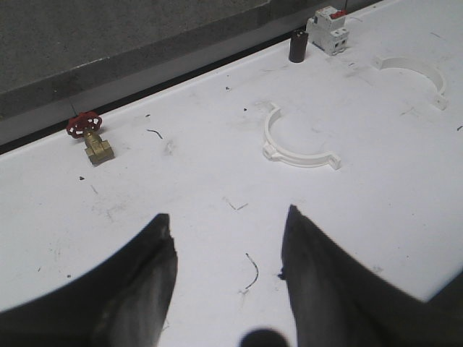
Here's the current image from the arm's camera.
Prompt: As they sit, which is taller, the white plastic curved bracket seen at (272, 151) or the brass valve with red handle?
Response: the brass valve with red handle

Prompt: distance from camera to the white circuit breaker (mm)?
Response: around 654 millimetres

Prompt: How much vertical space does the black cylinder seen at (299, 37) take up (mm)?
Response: around 54 millimetres

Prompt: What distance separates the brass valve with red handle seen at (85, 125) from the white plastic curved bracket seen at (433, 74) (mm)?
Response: around 585 millimetres

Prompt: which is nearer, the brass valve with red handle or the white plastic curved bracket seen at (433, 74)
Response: the brass valve with red handle

